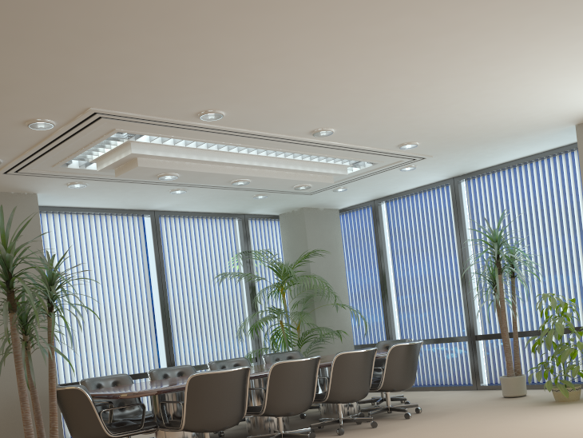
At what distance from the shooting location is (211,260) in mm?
10850

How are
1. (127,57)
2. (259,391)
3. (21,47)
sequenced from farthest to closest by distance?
(259,391) → (127,57) → (21,47)

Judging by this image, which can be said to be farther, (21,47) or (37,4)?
(21,47)

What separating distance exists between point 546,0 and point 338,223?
7.16m

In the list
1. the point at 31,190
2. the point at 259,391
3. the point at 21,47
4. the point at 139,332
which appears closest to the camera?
the point at 21,47

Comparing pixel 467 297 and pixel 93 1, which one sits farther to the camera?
pixel 467 297

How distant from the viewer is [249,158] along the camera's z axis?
7750 mm

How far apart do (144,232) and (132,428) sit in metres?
4.30

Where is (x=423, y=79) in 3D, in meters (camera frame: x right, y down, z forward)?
(1.08, -1.12, 5.96)

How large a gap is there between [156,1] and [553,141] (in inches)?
233

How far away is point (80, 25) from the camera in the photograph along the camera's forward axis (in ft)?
14.4

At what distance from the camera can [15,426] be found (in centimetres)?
765

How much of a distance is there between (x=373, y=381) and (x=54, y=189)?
4.35m

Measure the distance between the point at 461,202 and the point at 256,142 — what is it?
12.9 feet

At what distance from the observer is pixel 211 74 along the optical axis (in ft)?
17.6

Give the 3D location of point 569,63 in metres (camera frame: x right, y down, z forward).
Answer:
(2.28, -1.25, 5.96)

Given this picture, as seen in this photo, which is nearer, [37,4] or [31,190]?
[37,4]

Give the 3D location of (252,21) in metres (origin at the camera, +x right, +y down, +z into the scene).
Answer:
(-0.24, -1.20, 4.58)

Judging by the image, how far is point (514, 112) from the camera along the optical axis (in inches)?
283

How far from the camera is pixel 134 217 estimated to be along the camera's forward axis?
10.1m

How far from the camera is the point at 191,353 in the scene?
1022 centimetres

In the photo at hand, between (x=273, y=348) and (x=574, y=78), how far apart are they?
5755 millimetres

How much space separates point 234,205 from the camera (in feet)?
34.4
